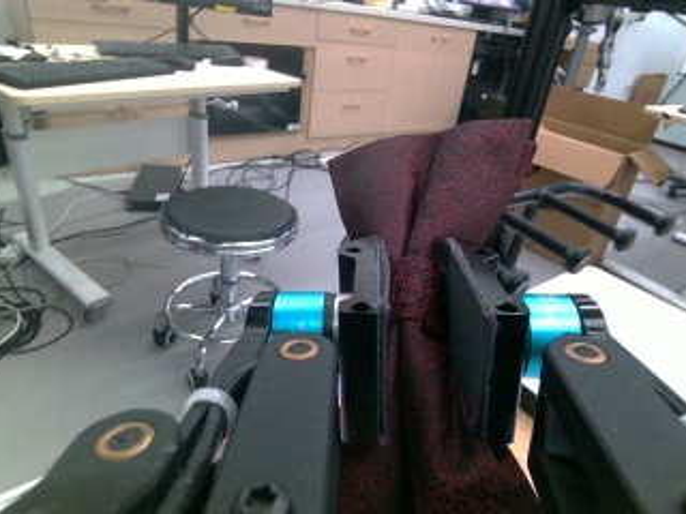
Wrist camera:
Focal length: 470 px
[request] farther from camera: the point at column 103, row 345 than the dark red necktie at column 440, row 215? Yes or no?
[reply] yes
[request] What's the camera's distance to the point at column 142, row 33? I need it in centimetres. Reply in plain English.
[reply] Along the camera's viewing axis, the point at column 142, row 33 is 201.2 cm out.
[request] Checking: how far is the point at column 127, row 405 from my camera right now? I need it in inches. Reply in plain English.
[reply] Relative to the camera, the point at column 127, row 405 sits at a depth of 44.2 in.
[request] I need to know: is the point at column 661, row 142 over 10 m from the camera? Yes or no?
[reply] no
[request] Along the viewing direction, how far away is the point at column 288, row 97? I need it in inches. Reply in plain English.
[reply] Along the camera's viewing axis, the point at column 288, row 97 is 103.3 in out.
